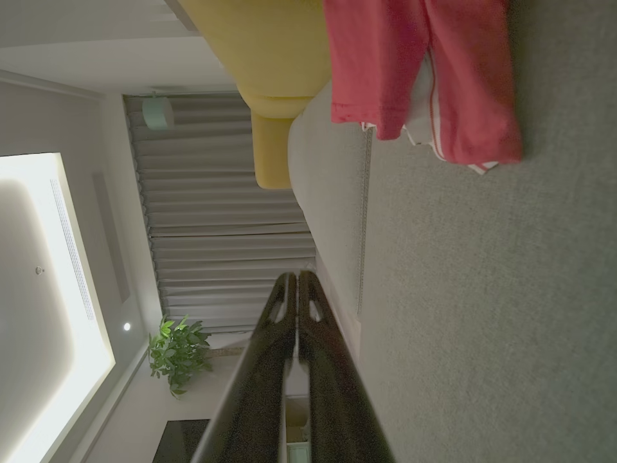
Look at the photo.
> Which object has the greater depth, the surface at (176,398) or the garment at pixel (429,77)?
the surface at (176,398)
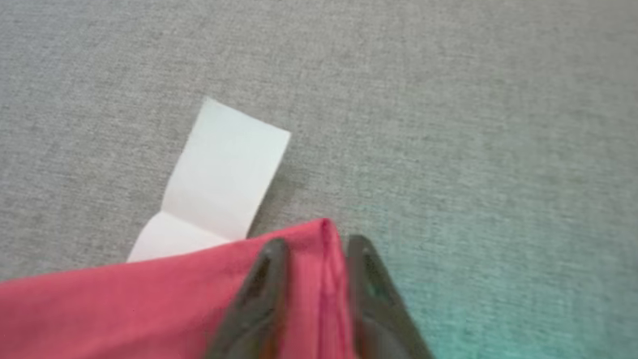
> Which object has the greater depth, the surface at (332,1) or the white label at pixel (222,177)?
the surface at (332,1)
